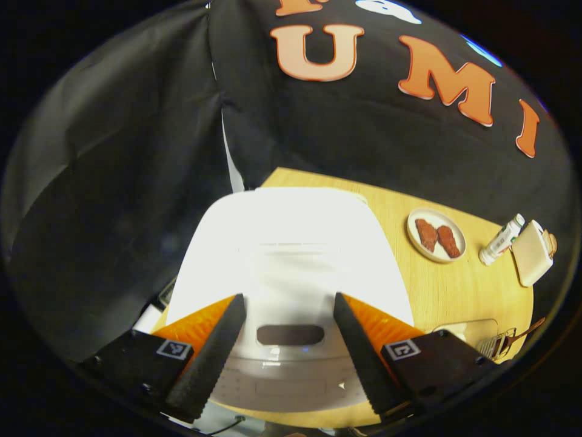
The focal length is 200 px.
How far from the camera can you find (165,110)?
474mm

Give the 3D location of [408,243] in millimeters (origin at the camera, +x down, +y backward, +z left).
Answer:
(71, -433, -306)

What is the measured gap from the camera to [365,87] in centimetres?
46.4

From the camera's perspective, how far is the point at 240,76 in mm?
603

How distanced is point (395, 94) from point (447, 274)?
2.021 ft

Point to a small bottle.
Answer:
(501, 239)

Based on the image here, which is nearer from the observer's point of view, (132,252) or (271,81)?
(132,252)

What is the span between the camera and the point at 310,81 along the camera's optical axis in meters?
0.533

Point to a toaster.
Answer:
[531, 252]

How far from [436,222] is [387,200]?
187 millimetres

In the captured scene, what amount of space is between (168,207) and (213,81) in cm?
66.0

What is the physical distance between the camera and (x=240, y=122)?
78.7 cm

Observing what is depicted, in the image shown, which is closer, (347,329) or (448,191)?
(347,329)

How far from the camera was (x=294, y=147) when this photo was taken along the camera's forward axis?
2.569 feet

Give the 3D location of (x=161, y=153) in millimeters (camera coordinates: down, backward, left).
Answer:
(-268, -547, 464)

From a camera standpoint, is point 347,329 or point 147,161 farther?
point 147,161

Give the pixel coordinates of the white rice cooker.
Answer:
(288, 255)

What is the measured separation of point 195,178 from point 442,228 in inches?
37.86

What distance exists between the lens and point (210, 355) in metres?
0.069

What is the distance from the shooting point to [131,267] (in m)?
0.522
